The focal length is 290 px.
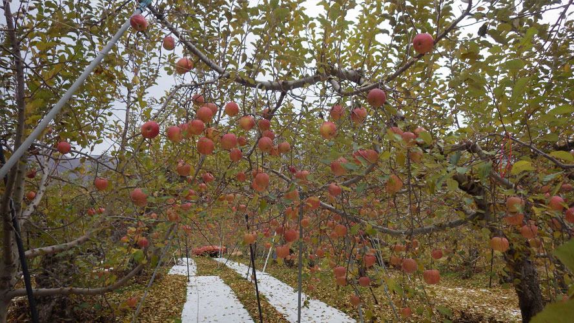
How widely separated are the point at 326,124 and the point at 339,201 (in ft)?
6.05

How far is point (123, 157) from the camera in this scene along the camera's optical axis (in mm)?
2516

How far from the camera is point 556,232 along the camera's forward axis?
2.45 meters

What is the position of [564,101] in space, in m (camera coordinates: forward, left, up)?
(3.10, -2.95, 0.64)

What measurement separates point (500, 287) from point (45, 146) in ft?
40.1

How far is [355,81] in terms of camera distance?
116 inches

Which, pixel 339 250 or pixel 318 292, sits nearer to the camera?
pixel 339 250

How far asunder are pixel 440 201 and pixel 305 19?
2.58 m

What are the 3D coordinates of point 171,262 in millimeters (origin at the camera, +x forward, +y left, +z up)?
(14953, 5915, -5172)

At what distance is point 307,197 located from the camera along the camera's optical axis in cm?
255

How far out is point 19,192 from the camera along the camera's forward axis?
263 centimetres

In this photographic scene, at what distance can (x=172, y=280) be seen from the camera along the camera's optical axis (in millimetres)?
10102

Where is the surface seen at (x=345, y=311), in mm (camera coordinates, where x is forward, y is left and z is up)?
(6551, -1303, -3351)

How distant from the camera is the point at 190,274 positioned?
40.6ft

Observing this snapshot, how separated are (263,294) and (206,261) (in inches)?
434

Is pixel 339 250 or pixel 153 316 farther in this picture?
pixel 153 316

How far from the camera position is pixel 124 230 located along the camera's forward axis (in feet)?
15.7

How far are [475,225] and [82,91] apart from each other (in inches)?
164

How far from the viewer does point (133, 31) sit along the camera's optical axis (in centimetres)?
284

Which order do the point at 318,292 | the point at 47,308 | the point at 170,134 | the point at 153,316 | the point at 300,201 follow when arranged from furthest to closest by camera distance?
the point at 318,292, the point at 153,316, the point at 47,308, the point at 300,201, the point at 170,134

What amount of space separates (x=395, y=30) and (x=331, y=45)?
0.98 m

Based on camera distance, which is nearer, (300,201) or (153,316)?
(300,201)

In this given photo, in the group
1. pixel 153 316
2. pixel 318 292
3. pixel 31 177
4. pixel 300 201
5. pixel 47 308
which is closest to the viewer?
pixel 300 201
